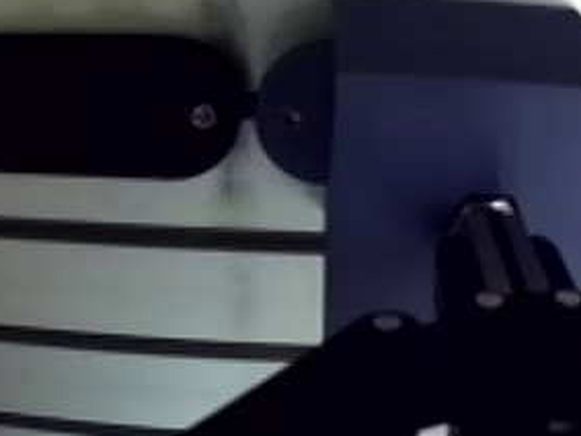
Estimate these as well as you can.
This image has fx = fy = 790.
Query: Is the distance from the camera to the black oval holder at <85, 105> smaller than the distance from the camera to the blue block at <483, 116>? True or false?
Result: False
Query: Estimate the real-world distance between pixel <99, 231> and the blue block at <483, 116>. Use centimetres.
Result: Approx. 15.8 cm
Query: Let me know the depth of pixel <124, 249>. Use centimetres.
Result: Approx. 27.6 cm
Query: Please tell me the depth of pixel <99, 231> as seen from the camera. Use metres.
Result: Approx. 0.278 m
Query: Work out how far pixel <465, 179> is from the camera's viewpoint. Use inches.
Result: Approx. 6.9 in
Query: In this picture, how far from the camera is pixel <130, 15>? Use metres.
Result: Approx. 0.232 m
